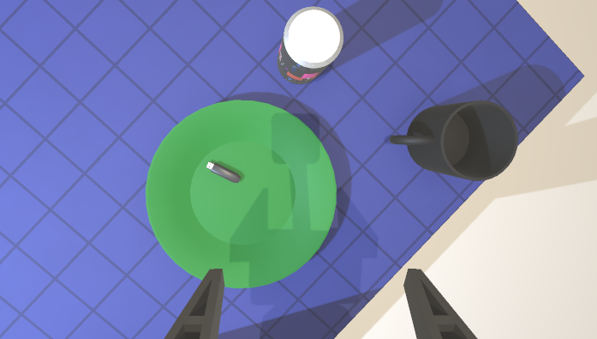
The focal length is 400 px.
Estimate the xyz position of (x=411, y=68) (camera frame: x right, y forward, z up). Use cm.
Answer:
(13.9, 49.3, 12.4)

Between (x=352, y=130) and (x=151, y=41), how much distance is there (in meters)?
0.26

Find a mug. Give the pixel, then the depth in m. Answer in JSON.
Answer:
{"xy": [466, 140], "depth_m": 0.505}

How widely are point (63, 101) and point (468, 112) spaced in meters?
0.47

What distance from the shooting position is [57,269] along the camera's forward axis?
0.47m

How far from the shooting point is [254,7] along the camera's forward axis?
0.47 meters

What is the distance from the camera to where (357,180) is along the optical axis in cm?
50.0

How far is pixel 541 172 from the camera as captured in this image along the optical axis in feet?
4.58

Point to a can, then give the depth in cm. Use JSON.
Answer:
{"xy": [309, 45], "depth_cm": 34.7}

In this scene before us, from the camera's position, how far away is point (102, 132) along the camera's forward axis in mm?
465

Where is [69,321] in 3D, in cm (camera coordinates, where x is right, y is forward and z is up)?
(-27.6, 48.2, -18.3)

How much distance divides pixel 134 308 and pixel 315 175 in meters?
0.27

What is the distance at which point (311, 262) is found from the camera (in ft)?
1.66

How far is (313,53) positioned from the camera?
13.69 inches

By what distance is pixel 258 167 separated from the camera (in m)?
0.48

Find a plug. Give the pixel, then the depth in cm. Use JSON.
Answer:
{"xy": [223, 172], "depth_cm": 47.2}

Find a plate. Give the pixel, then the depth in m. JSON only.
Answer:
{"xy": [250, 210], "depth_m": 0.487}
